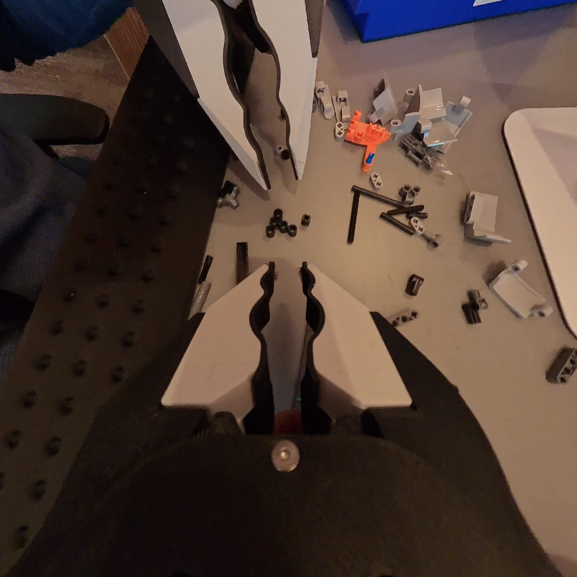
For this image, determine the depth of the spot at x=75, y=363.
15.1 centimeters.

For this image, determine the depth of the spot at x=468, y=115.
21.5 centimeters.

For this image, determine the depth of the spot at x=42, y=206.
19.8 centimeters.

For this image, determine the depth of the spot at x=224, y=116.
14.6 centimeters.

